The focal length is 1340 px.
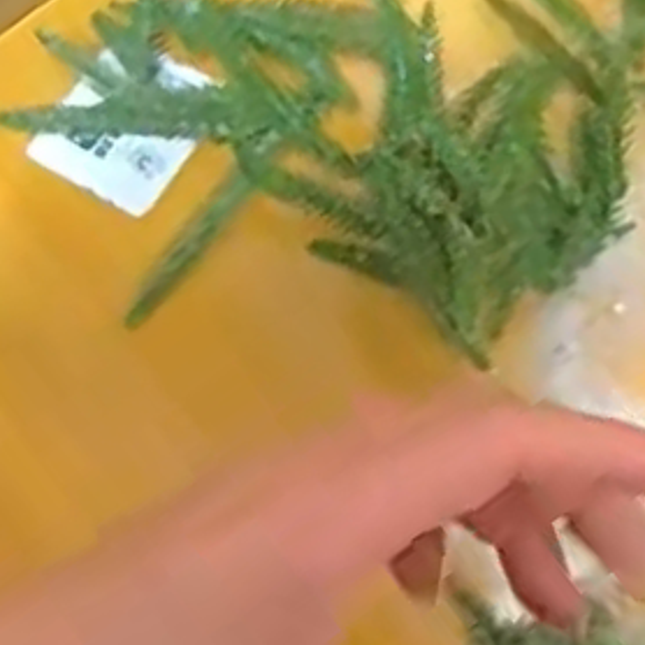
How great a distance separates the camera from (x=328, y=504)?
23.8 cm

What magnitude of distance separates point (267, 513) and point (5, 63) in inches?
11.21

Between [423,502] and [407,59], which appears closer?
[423,502]

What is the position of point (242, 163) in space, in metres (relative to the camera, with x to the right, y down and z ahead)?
(-0.027, -0.053, 0.446)

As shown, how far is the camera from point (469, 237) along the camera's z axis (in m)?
0.388

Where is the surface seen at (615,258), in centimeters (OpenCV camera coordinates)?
(9.6, -2.1, 44.9)

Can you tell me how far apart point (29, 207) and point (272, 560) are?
250 mm

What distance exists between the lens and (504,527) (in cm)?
28.3

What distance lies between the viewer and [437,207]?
393 millimetres

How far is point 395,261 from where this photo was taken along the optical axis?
0.442 metres

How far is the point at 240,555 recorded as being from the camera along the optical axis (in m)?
0.238

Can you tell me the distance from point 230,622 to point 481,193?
7.57 inches

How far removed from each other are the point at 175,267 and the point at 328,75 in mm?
84

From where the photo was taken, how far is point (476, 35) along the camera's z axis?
0.492 metres

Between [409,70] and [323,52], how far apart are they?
0.131 feet

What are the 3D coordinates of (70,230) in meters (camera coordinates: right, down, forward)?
(-0.086, -0.031, 0.453)

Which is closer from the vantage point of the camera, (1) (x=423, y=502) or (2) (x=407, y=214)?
(1) (x=423, y=502)

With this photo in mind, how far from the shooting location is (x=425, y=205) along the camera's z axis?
39.5cm

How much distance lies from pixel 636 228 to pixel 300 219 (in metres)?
0.111

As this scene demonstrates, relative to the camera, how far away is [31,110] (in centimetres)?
46.0
